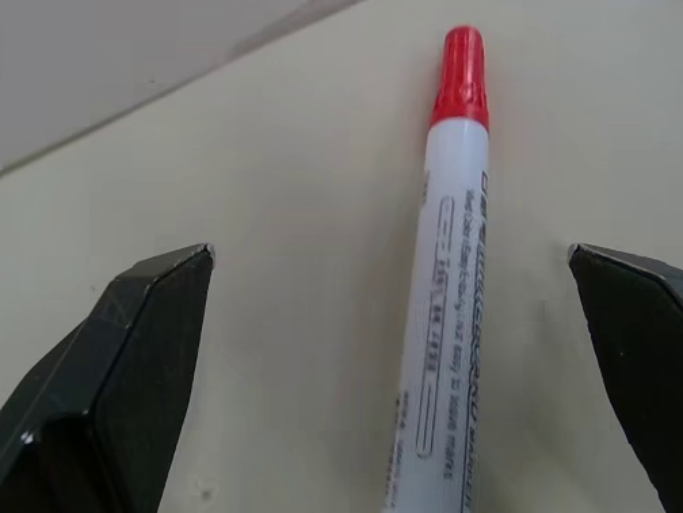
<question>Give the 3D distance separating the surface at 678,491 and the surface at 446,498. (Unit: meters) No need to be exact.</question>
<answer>Close to 0.03 m.</answer>
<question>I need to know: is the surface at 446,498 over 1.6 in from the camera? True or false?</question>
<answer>true</answer>
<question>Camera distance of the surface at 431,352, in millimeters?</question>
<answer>The surface at 431,352 sits about 97 mm away.</answer>
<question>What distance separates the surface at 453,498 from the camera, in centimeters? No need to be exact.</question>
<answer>The surface at 453,498 sits about 9 cm away.</answer>
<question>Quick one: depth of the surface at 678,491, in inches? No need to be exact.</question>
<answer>I'd say 3 in.</answer>
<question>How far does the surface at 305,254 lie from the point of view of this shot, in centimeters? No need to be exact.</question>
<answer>The camera is 12 cm from the surface at 305,254.</answer>
